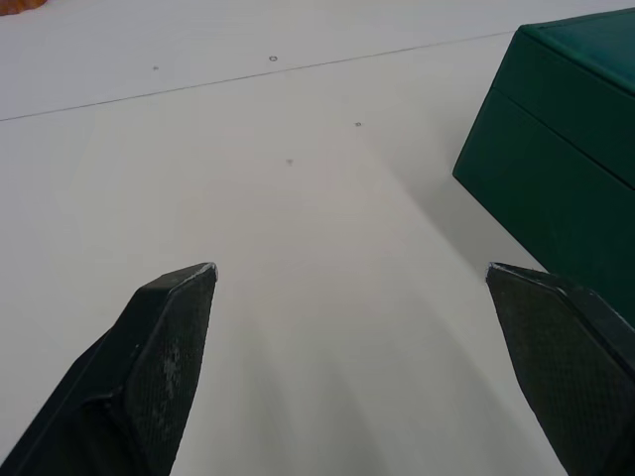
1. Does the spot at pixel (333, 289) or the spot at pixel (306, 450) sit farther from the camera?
the spot at pixel (333, 289)
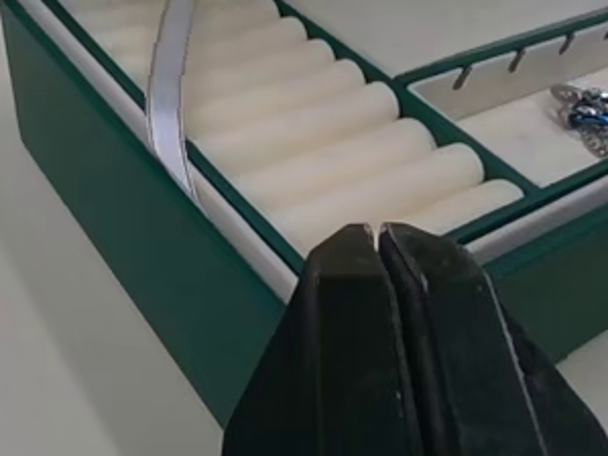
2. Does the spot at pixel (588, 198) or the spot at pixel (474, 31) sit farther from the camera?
the spot at pixel (474, 31)
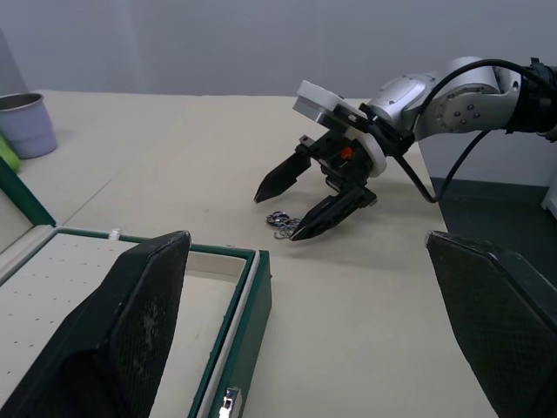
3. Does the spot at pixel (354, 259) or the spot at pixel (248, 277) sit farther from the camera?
the spot at pixel (354, 259)
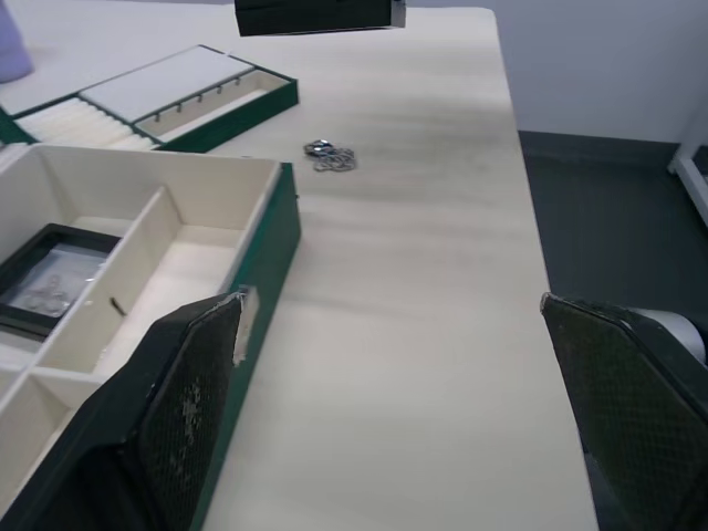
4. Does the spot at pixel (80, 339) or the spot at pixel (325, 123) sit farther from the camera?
the spot at pixel (325, 123)
